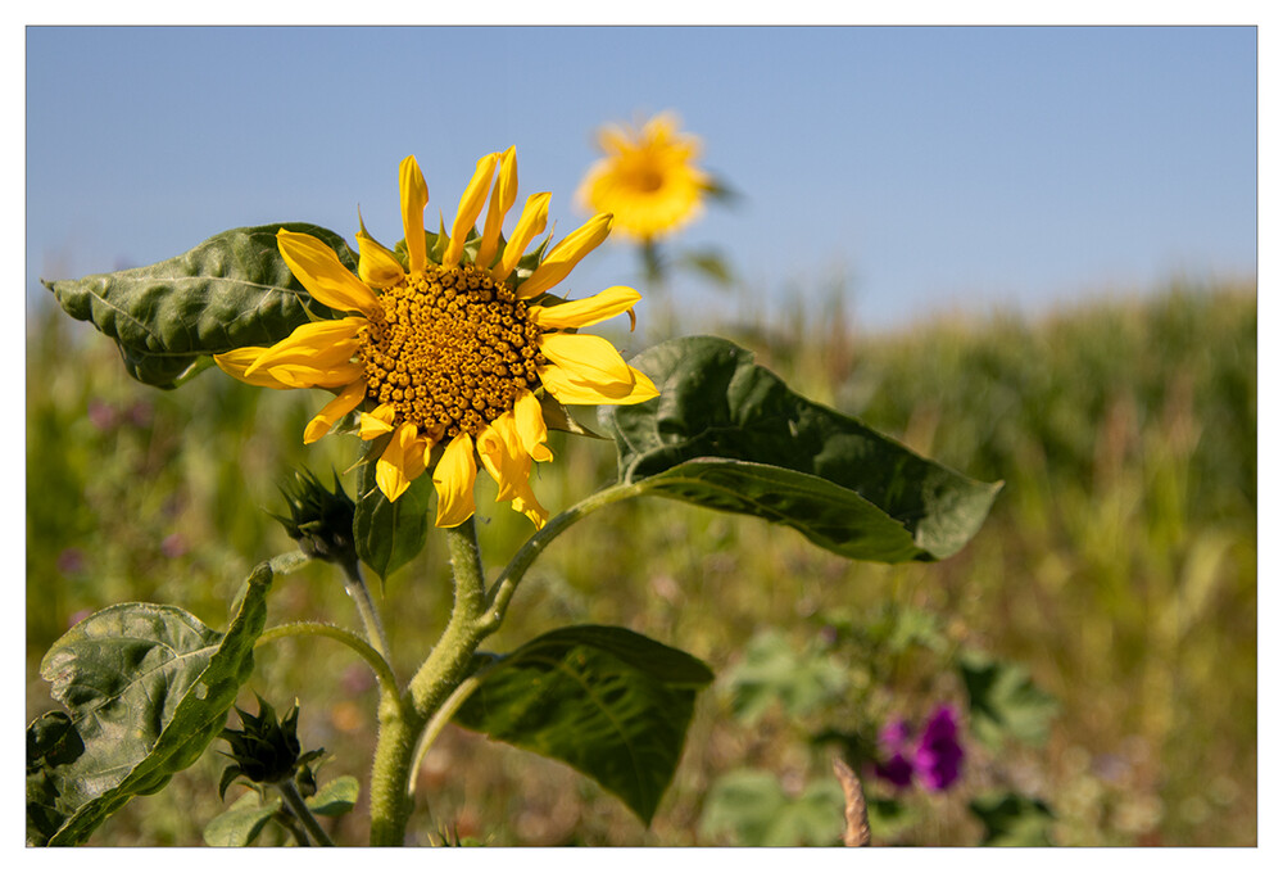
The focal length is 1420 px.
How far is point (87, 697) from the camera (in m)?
0.442
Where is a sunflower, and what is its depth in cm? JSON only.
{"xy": [453, 342], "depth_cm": 42.9}
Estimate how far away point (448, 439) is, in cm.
43.3
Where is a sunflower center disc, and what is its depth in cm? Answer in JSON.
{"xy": [449, 349], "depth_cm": 42.9}
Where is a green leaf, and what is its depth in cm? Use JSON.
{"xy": [785, 460], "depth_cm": 48.9}
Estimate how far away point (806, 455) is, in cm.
48.9
